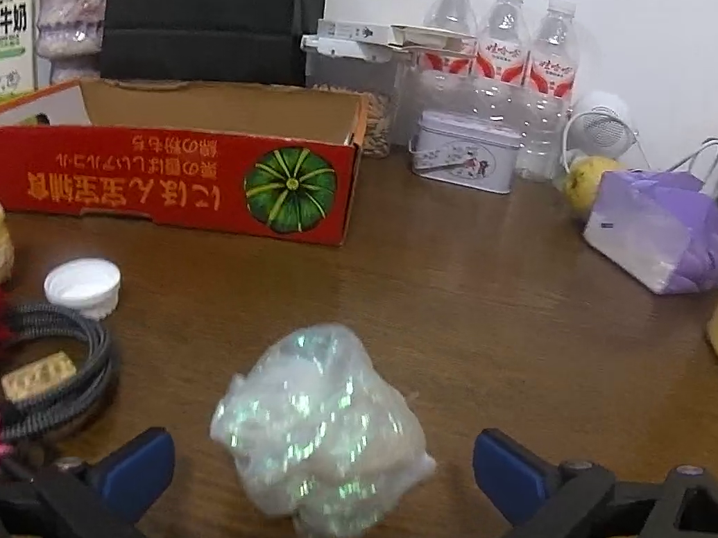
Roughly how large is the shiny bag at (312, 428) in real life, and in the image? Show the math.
Physical size ≈ 6.2 cm
Endpoints: (258, 358), (382, 520)
Apparent size = √((382 − 258)² + (520 − 358)²) = 204 px
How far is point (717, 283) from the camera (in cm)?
35.5
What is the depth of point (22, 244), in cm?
30.2
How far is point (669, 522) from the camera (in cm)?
6.4
